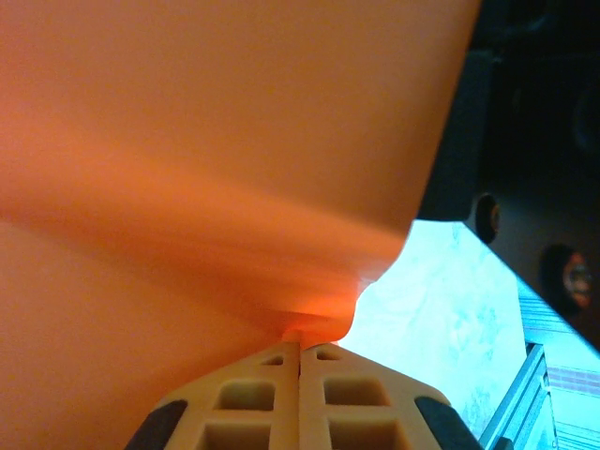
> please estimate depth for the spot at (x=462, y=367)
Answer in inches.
About 13.4 in from the camera.
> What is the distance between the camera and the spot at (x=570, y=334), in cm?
Around 52.8 cm.
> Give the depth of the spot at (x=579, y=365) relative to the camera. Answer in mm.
Roughly 526 mm.
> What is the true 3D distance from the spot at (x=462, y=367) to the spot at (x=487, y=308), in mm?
~91 mm
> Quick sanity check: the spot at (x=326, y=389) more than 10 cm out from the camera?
Nope.
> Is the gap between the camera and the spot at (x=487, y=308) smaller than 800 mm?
Yep.
